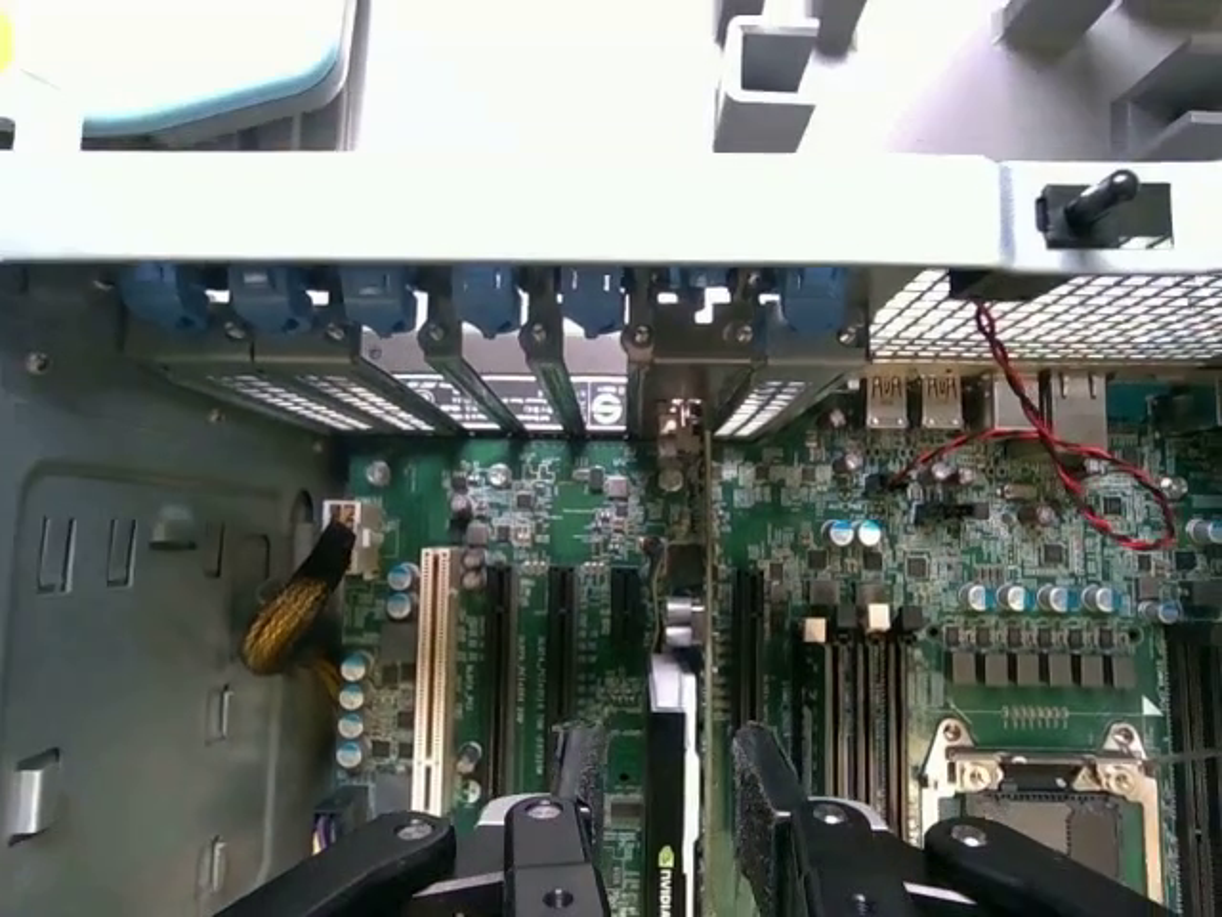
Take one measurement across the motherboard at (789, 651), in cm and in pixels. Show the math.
Physical span ≈ 28.0 cm
Endpoints: (349, 656), (1198, 647)
Span in the image = sqrt((1198 - 349)^2 + (656 - 647)^2) = 849 px
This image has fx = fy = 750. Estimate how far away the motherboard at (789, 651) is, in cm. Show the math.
Depth = focal length * physical span / span in the image = 750 * 28.0 / 849 = 24.7 cm
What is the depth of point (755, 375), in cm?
15.8
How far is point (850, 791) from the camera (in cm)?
24.2
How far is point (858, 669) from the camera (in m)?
0.245
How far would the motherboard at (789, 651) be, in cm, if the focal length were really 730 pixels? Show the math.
Depth = focal length * physical span / span in the image = 730 * 28.0 / 849 = 24.1 cm
